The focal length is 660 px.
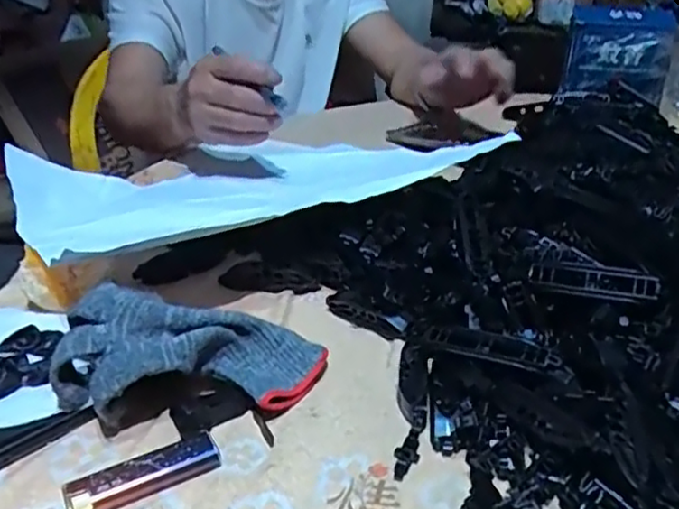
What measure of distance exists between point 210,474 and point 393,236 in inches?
9.09

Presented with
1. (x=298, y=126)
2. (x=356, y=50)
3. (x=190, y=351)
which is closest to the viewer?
(x=190, y=351)

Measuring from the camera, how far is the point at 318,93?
118.0 centimetres

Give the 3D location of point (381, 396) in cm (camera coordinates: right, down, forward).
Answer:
(2.7, 9.0, 42.2)

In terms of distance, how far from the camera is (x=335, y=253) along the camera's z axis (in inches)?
21.26

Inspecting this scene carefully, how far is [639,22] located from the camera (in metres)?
0.919

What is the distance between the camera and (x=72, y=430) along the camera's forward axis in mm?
391

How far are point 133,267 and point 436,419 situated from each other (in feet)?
0.898

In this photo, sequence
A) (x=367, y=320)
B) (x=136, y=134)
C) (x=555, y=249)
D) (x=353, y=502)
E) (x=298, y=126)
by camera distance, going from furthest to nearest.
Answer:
(x=298, y=126) → (x=136, y=134) → (x=367, y=320) → (x=555, y=249) → (x=353, y=502)

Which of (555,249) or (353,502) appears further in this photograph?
(555,249)

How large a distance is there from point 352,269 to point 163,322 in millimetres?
168

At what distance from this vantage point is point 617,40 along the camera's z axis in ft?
3.014

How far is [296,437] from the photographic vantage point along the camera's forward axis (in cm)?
38.8

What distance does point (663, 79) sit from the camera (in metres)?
0.940

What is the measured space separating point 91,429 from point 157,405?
39mm

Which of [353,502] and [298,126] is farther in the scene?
[298,126]

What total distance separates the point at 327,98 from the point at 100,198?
59.9 centimetres

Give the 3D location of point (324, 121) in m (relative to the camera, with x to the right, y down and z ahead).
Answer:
(-0.022, -0.201, 0.997)

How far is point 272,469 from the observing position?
0.365 m

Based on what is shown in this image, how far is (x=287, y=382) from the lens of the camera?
41.3 centimetres

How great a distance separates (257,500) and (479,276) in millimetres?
205

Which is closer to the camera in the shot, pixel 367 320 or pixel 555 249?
pixel 555 249

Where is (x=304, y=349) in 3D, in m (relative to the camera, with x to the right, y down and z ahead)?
(-0.023, 0.062, 0.435)
